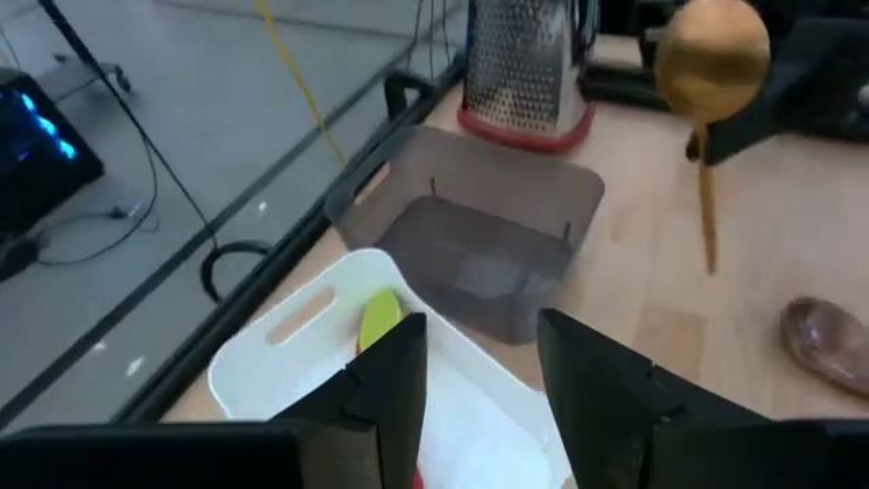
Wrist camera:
Q: In which lateral direction, left or right, does the gold spoon sit relative to the gripper?
A: right
Q: For pointing straight at the white tray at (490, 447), is the needed shift up or down in the camera frame?
A: down
Q: Determine if the end effector, advanced 4 cm along its pointing direction, would still be short of the gold spoon.
A: yes
Q: How far ahead, along the approach direction, is the white tray from the gripper fingers?
A: 13.6 cm
Q: Left/right offset of the white tray with respect to the end effector?
A: right 2.5 cm
